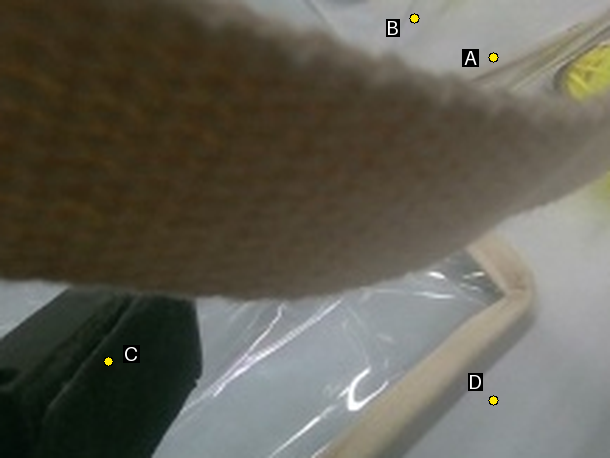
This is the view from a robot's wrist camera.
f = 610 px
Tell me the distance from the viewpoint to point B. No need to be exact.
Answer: around 0.28 m
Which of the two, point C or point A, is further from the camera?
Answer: point A
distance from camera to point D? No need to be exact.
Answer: around 0.16 m
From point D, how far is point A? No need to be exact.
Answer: around 0.17 m
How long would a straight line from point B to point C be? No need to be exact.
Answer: around 0.25 m
